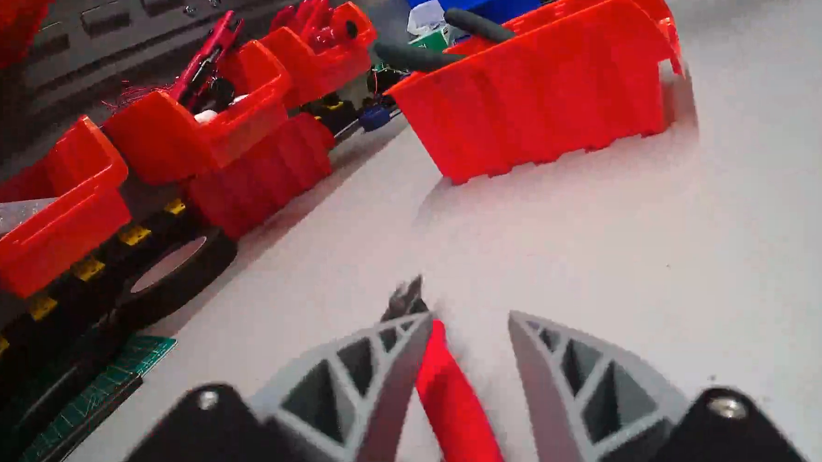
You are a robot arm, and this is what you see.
Of the pair the red-orange storage box located at (532,115) and the red-handled flush cutters located at (475,440), the one farther out is the red-orange storage box.
Based on the photo, the length of the red-orange storage box located at (532,115) is estimated at one hundred fifty millimetres.
The segment joining the red-handled flush cutters located at (475,440) and the red-orange storage box located at (532,115) has a length of one hundred eighty millimetres.
